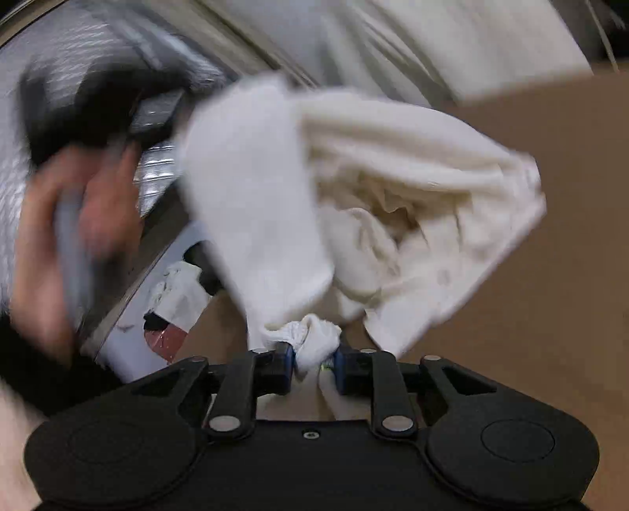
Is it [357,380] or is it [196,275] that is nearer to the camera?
[357,380]

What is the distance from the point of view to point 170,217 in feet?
3.556

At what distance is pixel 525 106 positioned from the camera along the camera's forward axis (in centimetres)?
34.3

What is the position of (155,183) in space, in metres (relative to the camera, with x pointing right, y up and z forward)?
(-0.525, 0.310, 0.886)

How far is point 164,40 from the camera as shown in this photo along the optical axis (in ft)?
3.141

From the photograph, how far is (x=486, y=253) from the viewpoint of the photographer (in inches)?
9.20

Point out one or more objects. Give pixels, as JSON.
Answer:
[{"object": "brown desk", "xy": [570, 256]}, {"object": "white garment", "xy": [393, 189]}]

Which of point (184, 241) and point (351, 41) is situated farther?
point (184, 241)

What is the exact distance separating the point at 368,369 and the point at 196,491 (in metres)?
0.067

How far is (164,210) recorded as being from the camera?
1.065 meters

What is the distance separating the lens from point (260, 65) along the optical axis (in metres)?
1.156

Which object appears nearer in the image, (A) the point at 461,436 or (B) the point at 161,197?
(A) the point at 461,436

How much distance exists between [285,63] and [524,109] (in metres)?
1.239

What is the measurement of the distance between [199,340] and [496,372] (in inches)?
24.42

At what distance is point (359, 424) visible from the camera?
5.9cm

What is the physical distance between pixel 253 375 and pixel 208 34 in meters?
1.579

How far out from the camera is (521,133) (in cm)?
32.2

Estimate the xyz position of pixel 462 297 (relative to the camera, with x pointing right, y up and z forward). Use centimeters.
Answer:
(13.8, -2.2, 23.4)
